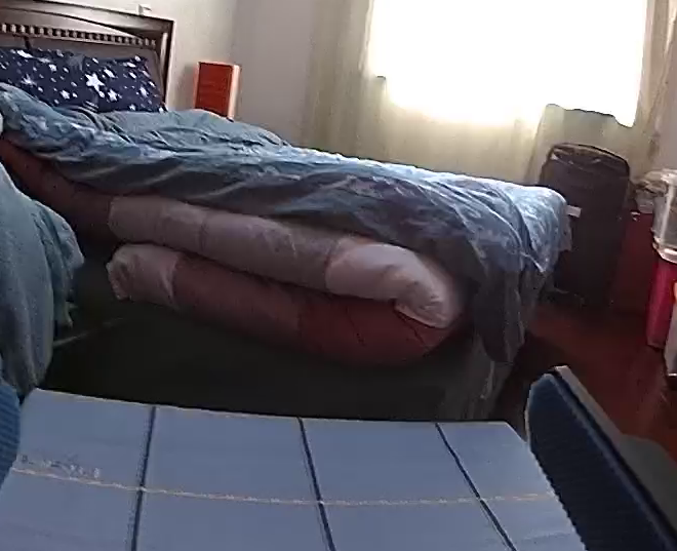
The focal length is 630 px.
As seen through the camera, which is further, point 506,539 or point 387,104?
point 387,104

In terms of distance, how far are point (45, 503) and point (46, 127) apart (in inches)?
34.58

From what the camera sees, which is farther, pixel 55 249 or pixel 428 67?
pixel 428 67

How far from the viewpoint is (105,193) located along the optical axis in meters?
1.029

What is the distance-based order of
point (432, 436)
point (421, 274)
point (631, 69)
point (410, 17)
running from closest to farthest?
point (432, 436) < point (421, 274) < point (631, 69) < point (410, 17)

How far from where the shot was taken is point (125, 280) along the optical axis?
3.217 feet

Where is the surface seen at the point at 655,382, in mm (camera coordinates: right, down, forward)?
(1226, 438, 2199)

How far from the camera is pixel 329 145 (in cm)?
361.8

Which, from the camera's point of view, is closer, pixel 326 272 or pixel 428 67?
pixel 326 272

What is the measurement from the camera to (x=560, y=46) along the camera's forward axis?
3024 millimetres

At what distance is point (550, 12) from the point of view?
2.999 m

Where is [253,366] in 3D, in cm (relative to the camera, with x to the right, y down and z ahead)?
(-12.3, 13.6, 91.9)

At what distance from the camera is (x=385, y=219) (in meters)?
0.855

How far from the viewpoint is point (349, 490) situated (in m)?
0.597

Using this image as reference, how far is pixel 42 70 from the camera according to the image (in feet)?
6.756

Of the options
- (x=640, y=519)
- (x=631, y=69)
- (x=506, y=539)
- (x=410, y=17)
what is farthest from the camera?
(x=410, y=17)

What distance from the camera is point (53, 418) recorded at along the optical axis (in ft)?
2.007

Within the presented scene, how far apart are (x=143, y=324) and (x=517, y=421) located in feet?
4.128

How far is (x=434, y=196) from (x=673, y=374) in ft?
5.927

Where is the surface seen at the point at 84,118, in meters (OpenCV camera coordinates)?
(-0.880, -0.535, 2.017)

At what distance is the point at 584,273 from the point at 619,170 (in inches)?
20.62

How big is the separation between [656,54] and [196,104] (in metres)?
2.567

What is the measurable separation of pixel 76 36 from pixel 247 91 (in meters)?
1.375
